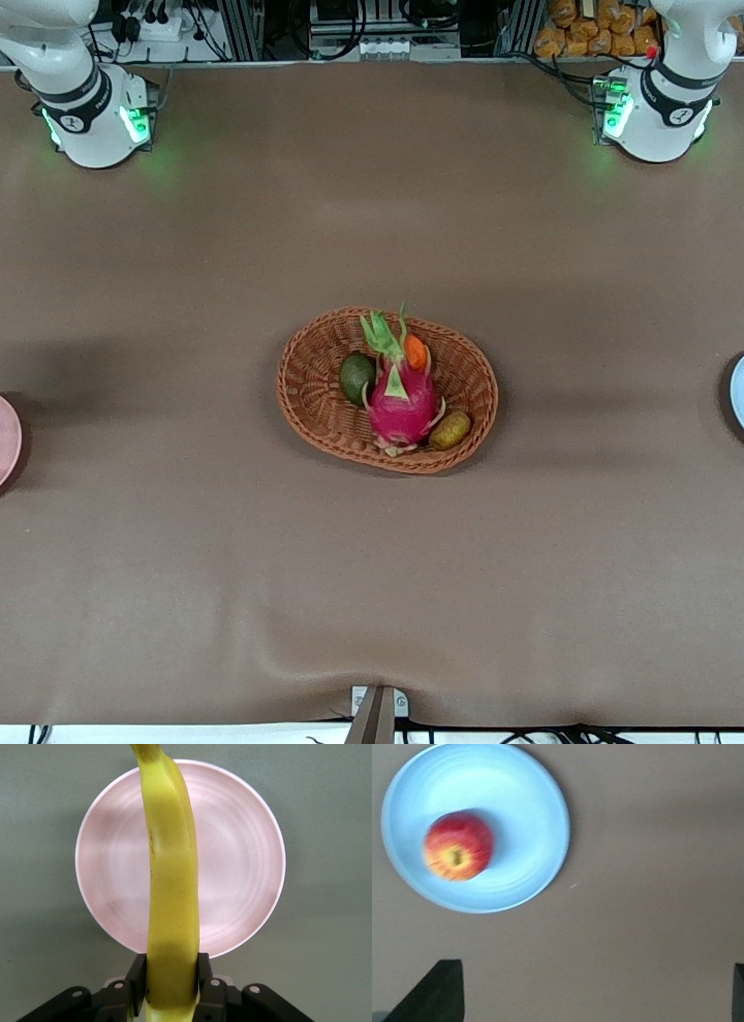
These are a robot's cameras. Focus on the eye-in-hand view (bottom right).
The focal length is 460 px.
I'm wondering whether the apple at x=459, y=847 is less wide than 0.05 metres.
no
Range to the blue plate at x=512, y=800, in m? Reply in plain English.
Roughly 0.509 metres.
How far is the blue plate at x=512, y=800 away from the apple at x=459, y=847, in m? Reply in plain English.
It comes to 0.082 metres.
